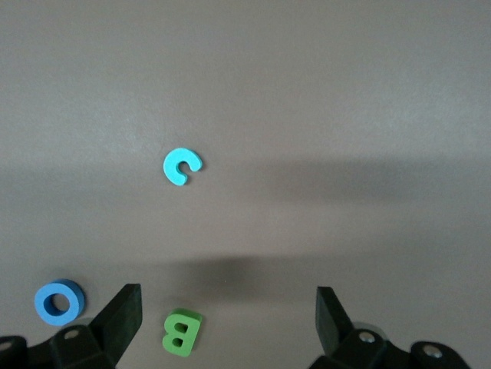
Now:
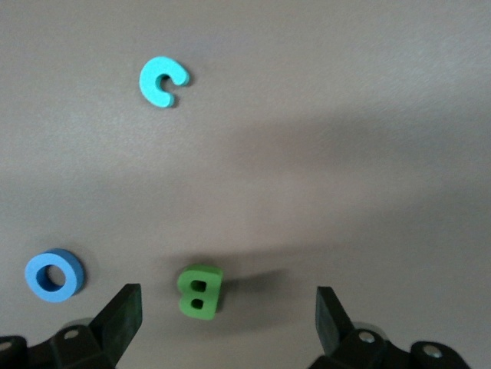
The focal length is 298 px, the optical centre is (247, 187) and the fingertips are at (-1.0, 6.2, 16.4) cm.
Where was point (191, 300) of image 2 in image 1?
[173, 339]
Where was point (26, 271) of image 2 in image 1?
[35, 298]
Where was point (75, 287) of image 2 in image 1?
[77, 313]
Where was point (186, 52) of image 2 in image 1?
[203, 146]
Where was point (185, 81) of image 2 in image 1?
[199, 167]
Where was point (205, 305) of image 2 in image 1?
[184, 344]
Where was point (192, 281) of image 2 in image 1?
[177, 323]
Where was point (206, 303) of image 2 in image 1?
[185, 342]
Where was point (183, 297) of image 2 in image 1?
[167, 335]
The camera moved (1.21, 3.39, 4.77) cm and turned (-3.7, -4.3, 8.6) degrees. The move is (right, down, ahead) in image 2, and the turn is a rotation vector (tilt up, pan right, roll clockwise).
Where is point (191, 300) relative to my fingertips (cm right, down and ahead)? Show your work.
Same point in image 1: (173, 339)
Lens distortion: small
With the camera's turn undone = (173, 339) rotated by (3.7, 4.3, -8.6) degrees = (219, 321)
Disparity in x = 219 − 191 = 28 px
Pixels from centre = 219 − 247 = -28 px
Depth = (focal length × move right − pixels from centre × move ahead) ÷ disparity = (298 × 1.21 − (-28) × 4.77) ÷ 28 = (360.58 − (-133.56)) ÷ 28 = 494.14 ÷ 28 = 17.6 cm
Right of the camera = (x − centre x) × depth ÷ focal length = (191 − 247) × 17.6 ÷ 298 = -3.3 cm
Down from the camera = (y − centre y) × depth ÷ focal length = (300 − 187) × 17.6 ÷ 298 = 6.7 cm
From the fingertips = (right, down, depth) − fingertips = (-3.3, 6.7, 17.6) − (-1.0, 6.2, 16.4) = (-2.3, 0.5, 1.2) cm
Between the fingers? maybe
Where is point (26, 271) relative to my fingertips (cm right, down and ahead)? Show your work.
Same point in image 1: (35, 298)
Lens distortion: small
With the camera's turn undone = (35, 298) rotated by (3.7, 4.3, -8.6) degrees = (87, 299)
Disparity in x = 87 − 26 = 61 px
Pixels from centre = 87 − 247 = -160 px
Depth = (focal length × move right − pixels from centre × move ahead) ÷ disparity = (298 × 1.21 − (-160) × 4.77) ÷ 61 = (360.58 − (-763.2)) ÷ 61 = 1123.78 ÷ 61 = 18.4 cm
Right of the camera ≈ -13.8 cm
Down from the camera ≈ 5.2 cm
From the fingertips = (right, down, depth) − fingertips = (-13.8, 5.2, 18.4) − (-1.0, 6.2, 16.4) = (-12.8, -1.0, 2.0) cm
Between the fingers? no
